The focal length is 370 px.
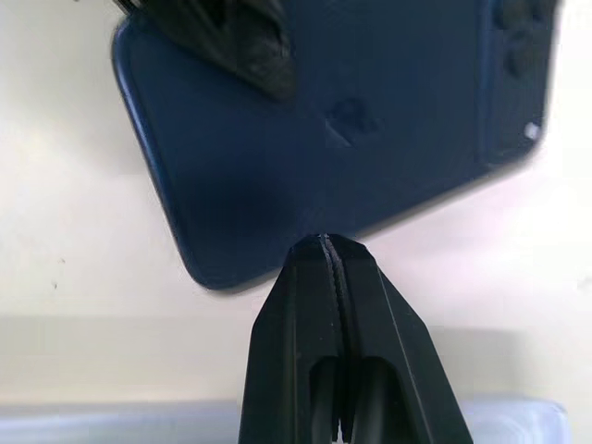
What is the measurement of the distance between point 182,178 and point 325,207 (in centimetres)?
4.5

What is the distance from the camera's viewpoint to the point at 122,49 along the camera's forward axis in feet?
0.28

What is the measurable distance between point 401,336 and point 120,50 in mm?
88

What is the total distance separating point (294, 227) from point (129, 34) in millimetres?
66

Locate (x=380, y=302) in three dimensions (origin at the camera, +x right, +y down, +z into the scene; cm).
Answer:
(1.6, 1.5, 6.7)

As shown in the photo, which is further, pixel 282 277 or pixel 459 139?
pixel 459 139

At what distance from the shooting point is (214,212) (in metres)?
0.10

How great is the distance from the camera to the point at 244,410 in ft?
0.18

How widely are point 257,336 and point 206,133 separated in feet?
0.18

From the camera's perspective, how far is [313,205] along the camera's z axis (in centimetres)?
11.5

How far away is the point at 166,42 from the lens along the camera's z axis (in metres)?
0.09

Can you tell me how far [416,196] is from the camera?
0.434ft

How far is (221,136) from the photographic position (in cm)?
9.6

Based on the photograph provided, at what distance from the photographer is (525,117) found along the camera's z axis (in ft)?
0.47

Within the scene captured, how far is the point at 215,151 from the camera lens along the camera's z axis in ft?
0.32

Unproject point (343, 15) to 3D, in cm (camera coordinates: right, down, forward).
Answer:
(1.5, -5.8, 10.2)

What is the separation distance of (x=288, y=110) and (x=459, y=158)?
2.85 inches

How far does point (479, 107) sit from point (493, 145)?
0.057ft

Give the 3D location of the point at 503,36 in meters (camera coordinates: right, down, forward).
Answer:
(0.075, -0.065, 0.127)

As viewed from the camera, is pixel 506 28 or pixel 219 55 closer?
pixel 219 55
